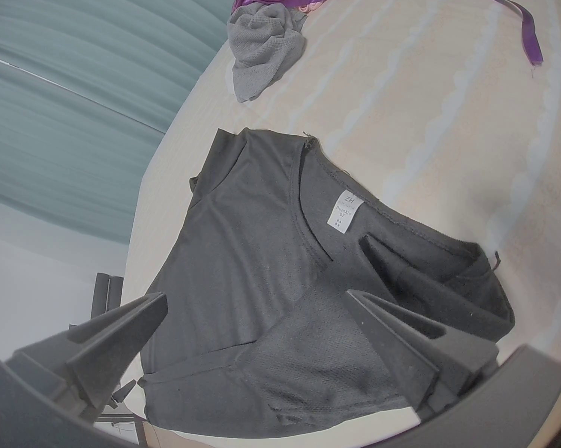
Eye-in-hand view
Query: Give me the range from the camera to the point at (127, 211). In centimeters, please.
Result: 173.8
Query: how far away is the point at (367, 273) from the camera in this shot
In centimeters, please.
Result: 12.7
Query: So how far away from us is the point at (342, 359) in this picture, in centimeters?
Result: 12.4
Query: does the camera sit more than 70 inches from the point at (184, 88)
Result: no
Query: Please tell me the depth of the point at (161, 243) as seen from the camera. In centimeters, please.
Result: 45.0
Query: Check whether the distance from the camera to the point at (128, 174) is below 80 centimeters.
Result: no
